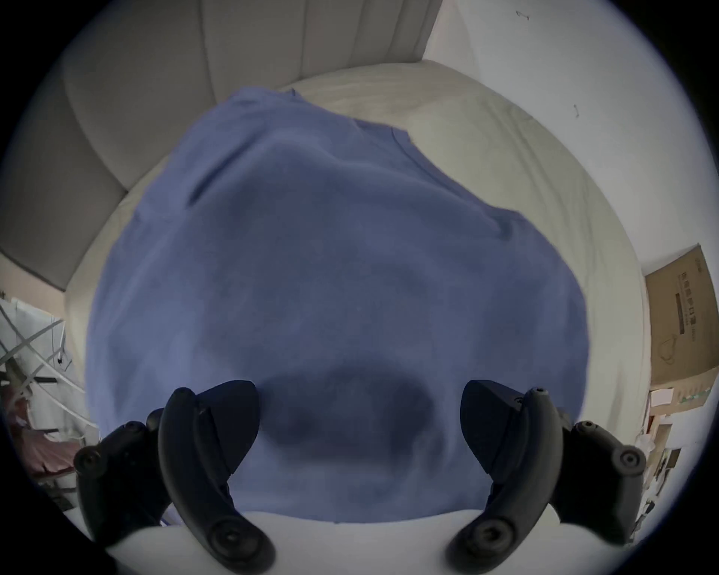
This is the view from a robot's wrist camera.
closer one? point (457, 204) / point (235, 280) Point (235, 280).
Point (325, 193) vs point (393, 322), which is nearer the lens? Going with point (393, 322).
What's the camera's distance to point (314, 285) in centimeters? 13.7 cm, roughly.
In the actual world, point (219, 251) is how far from point (325, 193) in centimeters? Somewhere around 9.5 cm.
Distance of point (219, 251) from the lens in centimeters? 13.0 cm from the camera.
How much distance separates the camera from point (374, 139) in centimeters? Roughly 17.7 cm.
How far do you reckon point (374, 139) is from point (235, 280) in centimeters? About 18.0 cm apart.
